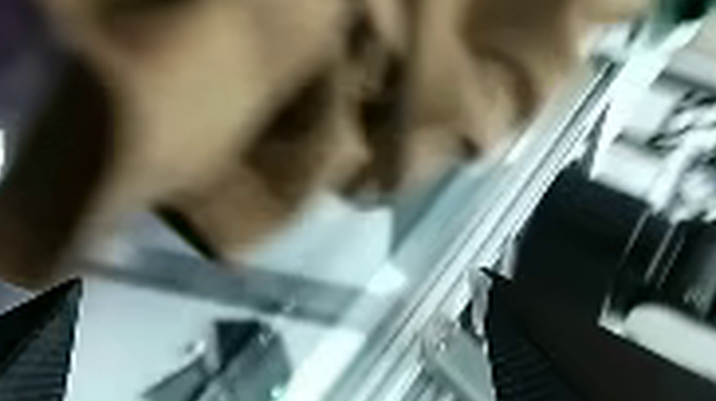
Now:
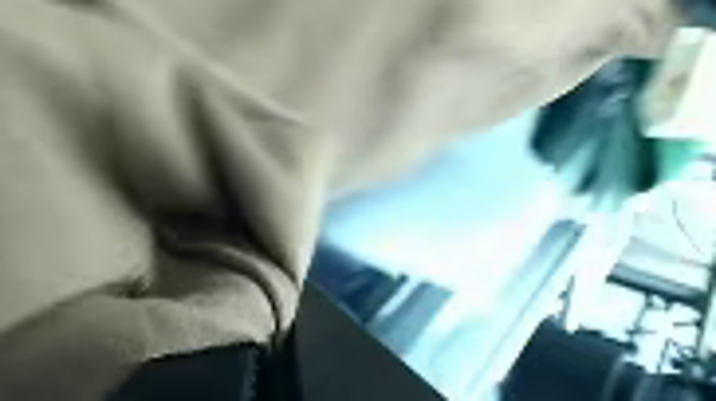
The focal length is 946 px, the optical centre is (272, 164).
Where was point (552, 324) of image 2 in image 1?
[574, 171]
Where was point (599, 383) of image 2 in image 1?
[617, 236]
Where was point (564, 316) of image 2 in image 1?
[588, 157]
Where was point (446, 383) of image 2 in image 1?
[459, 240]
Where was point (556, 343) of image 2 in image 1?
[576, 194]
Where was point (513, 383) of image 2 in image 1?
[529, 232]
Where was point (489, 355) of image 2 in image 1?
[506, 208]
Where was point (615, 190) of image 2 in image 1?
[653, 26]
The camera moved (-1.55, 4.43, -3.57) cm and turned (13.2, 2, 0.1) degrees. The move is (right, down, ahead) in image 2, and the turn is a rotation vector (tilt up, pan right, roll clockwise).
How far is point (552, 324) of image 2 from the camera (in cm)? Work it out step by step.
Match in image 1: (574, 171)
Lens distortion: small
With the camera's turn undone = (574, 171) rotated by (-13.2, -2, -0.1) degrees = (546, 392)
Parallax in y = 392 - 324 = 68 px
Pixels from centre = 392 - 164 = 228 px
Depth = (focal length * move down - pixels from centre * move ahead) / parallax = (946 * 4.43 - 228 * (-3.57)) / 68 = (4190.78 - (-813.96)) / 68 = 5004.74 / 68 = 73.6 cm
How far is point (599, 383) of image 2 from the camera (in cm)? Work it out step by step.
Match in image 1: (617, 236)
Lens distortion: small
With the camera's turn undone = (617, 236) rotated by (-13.2, -2, -0.1) degrees = (595, 460)
Parallax in y = 460 - 383 = 77 px
Pixels from centre = 460 - 164 = 296 px
Depth = (focal length * move down - pixels from centre * move ahead) / parallax = (946 * 4.43 - 296 * (-3.57)) / 77 = (4190.78 - (-1056.72)) / 77 = 5247.5 / 77 = 68.1 cm
